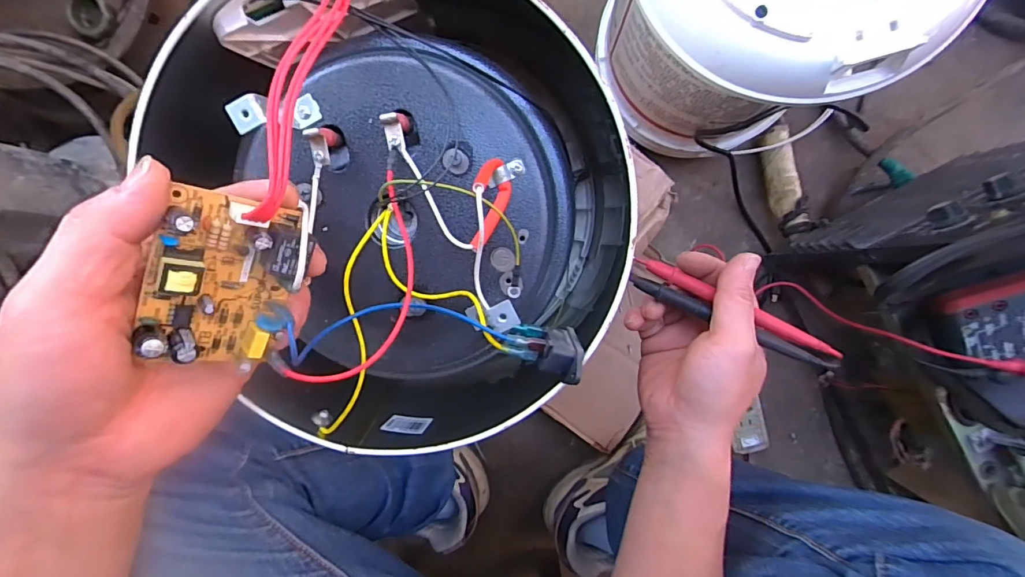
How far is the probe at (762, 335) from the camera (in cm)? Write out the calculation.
Opposite edges: (629, 280), (836, 368)
Physical size ≈ 14.9 cm
Apparent size = √((836 - 629)² + (368 - 280)²) = 225 px
Focal length ≈ 460 px
Depth = focal length × physical size / apparent size = 460 × 14.9 / 225 = 30.5 cm
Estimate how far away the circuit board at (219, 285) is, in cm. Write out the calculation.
Opposite edges: (214, 190), (177, 364)
Physical size ≈ 7.4 cm
Apparent size = √((214 - 177)² + (364 - 190)²) = 178 px
Depth = focal length × physical size / apparent size = 460 × 7.4 / 178 = 19.1 cm
